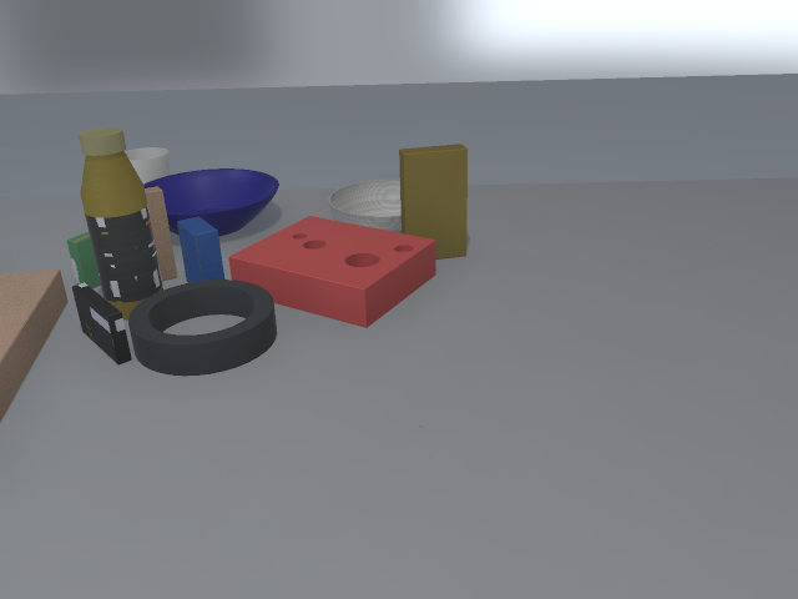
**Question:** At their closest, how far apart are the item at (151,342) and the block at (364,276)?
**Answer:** roughly 1.8 centimetres

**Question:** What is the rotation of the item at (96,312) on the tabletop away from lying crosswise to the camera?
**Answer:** roughly 49°

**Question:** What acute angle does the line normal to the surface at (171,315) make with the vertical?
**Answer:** roughly 90°

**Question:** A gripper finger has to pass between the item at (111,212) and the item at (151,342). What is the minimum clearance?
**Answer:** roughly 1.5 centimetres

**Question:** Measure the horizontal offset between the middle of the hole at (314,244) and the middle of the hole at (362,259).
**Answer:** roughly 5.4 centimetres

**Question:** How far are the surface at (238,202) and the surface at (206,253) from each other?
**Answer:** roughly 20.8 centimetres

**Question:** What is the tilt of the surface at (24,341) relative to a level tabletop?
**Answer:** roughly 90°

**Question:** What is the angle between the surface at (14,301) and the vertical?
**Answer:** roughly 90°

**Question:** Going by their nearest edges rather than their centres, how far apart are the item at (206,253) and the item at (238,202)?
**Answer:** roughly 5.7 centimetres

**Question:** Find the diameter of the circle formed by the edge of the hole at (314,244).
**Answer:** roughly 2.0 centimetres

